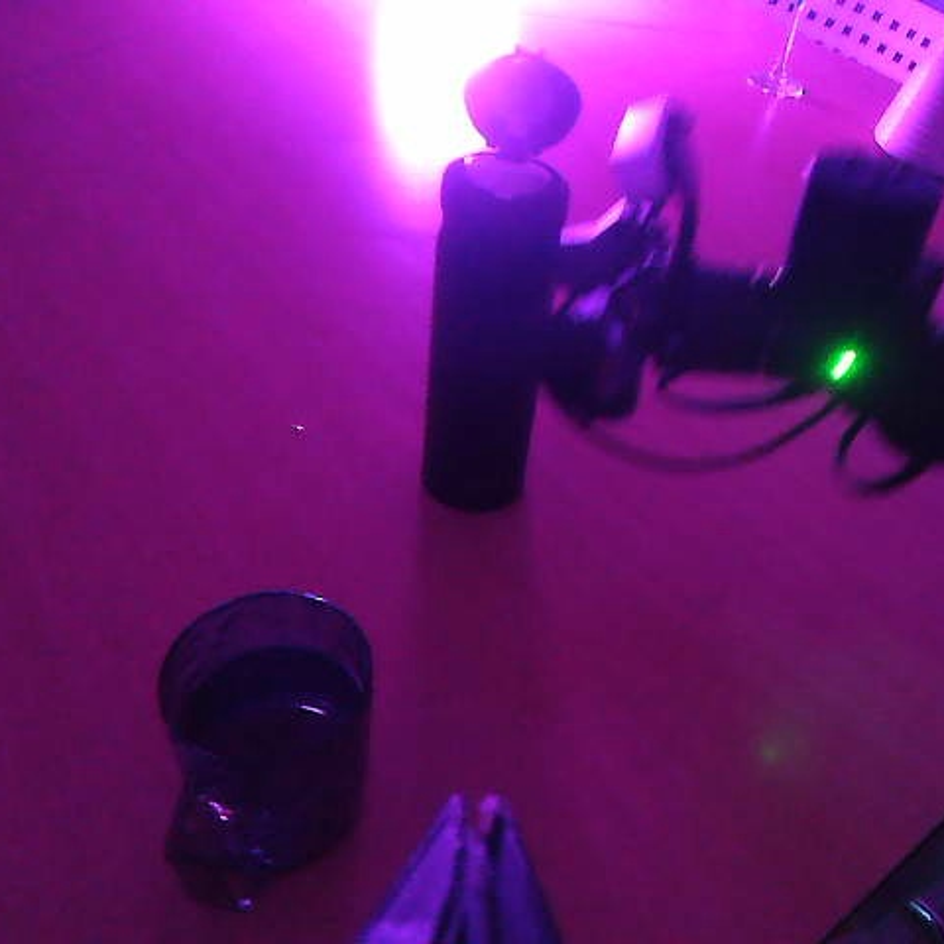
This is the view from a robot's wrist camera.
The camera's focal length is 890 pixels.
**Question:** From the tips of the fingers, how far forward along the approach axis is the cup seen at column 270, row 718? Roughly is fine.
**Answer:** 23 centimeters

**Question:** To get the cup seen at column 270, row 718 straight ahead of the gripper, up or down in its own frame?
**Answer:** Down

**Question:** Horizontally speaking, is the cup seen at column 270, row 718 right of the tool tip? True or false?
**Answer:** False

